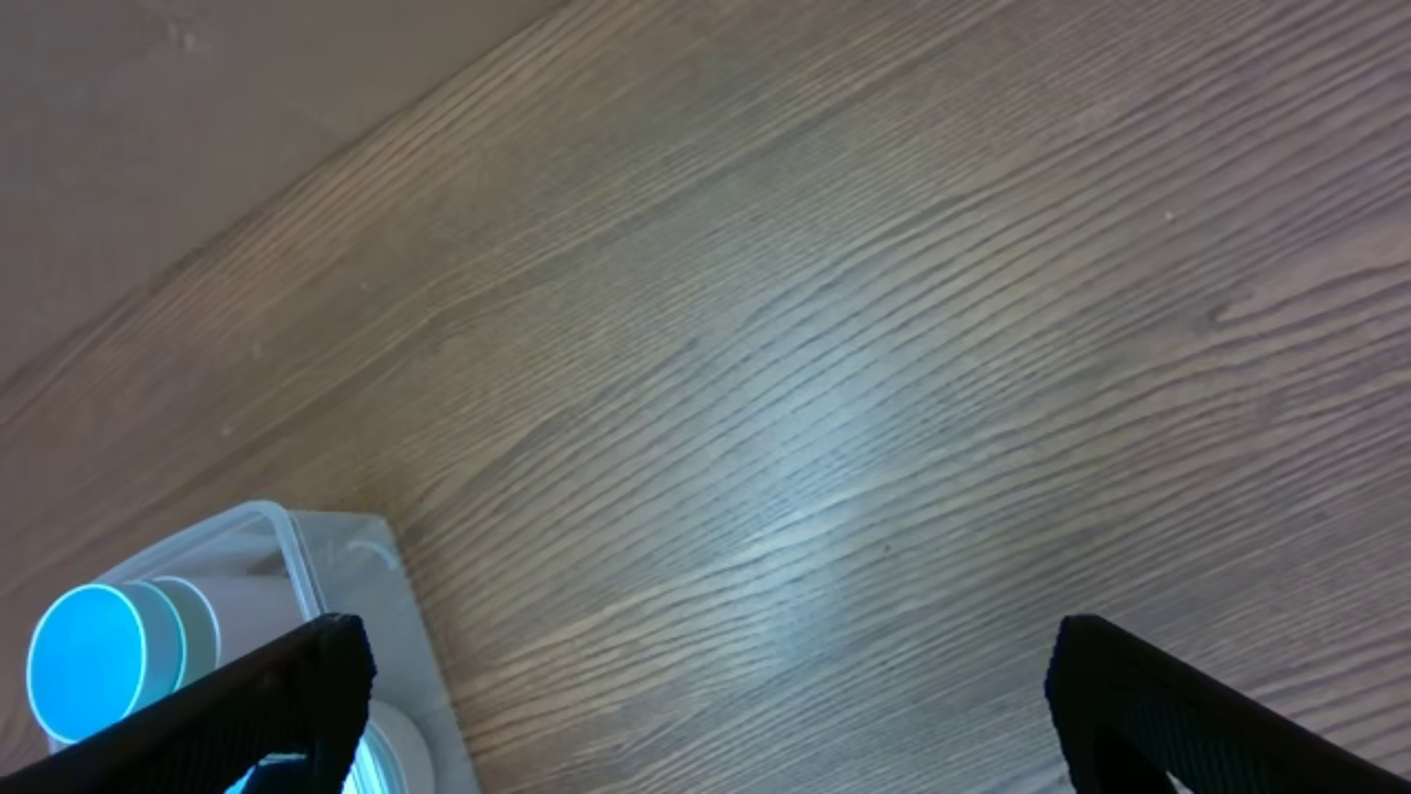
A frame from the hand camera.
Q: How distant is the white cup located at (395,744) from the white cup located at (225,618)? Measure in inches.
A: 4.7
